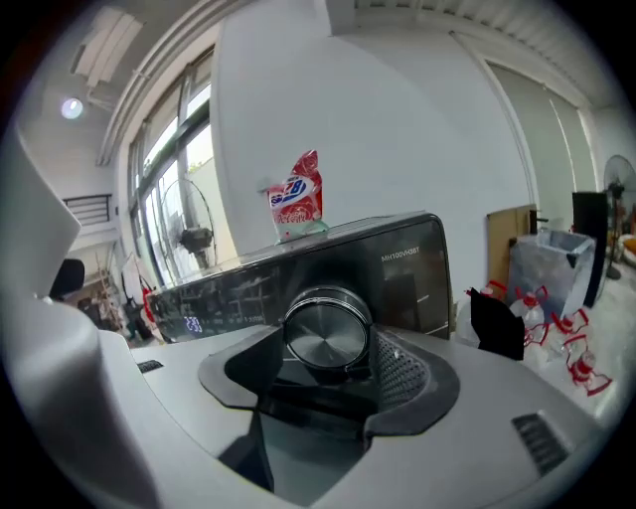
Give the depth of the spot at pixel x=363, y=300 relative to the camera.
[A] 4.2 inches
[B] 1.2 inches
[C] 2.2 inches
[A]
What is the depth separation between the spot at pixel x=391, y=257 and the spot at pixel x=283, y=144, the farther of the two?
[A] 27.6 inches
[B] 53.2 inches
[A]
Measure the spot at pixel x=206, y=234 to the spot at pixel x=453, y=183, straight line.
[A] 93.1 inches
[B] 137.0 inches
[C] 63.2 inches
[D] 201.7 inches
[C]
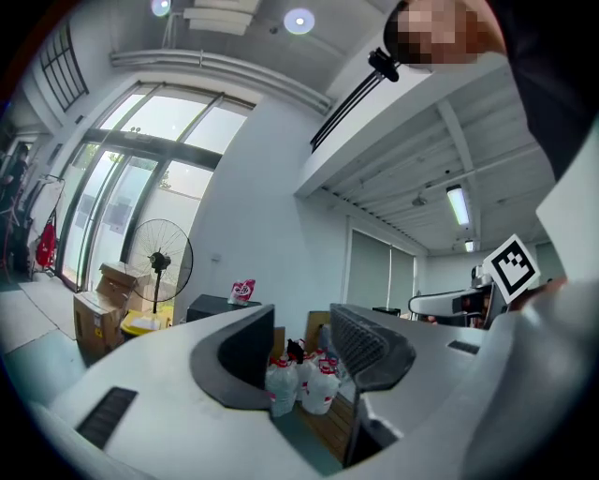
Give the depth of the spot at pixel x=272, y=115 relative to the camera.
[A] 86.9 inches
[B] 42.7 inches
[A]
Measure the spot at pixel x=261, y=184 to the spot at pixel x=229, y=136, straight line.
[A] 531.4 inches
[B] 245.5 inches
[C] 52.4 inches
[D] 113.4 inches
[C]
